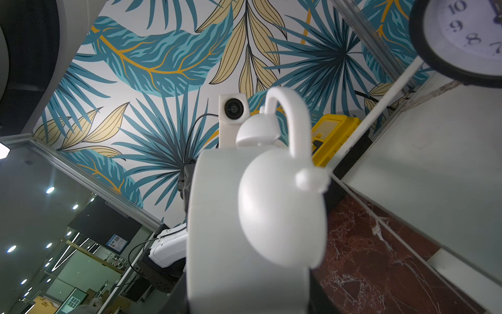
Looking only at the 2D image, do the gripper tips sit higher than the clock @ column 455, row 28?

no

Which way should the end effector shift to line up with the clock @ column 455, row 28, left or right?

right

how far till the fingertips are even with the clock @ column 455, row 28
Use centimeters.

approx. 8.2 cm

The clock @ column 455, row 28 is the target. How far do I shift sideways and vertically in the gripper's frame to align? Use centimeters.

right: 14.2 cm, then up: 10.6 cm

